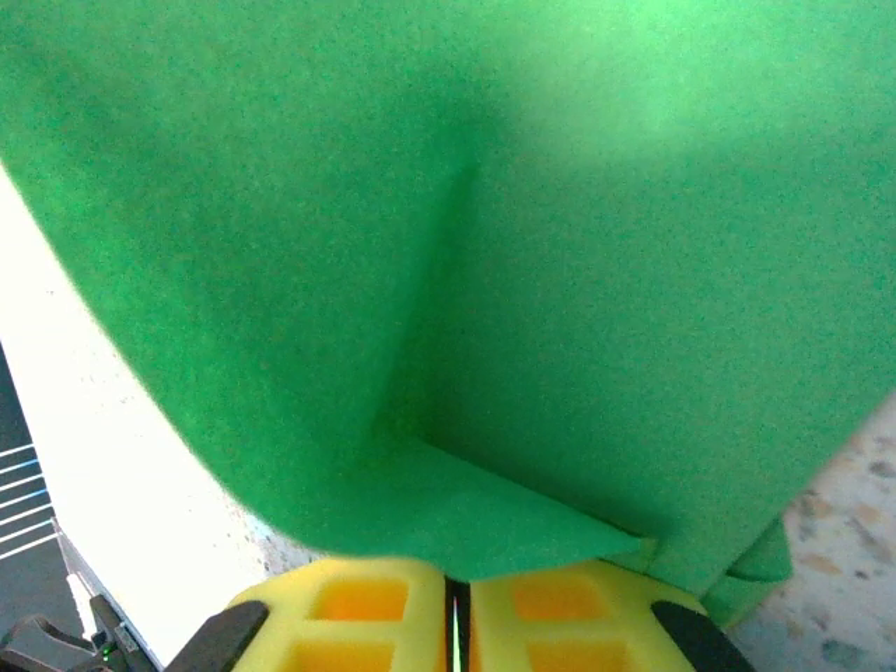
- vertical offset, wrist-cam image, gripper line to the green paper near (493, 286)
No need to be exact.
- 5 centimeters up
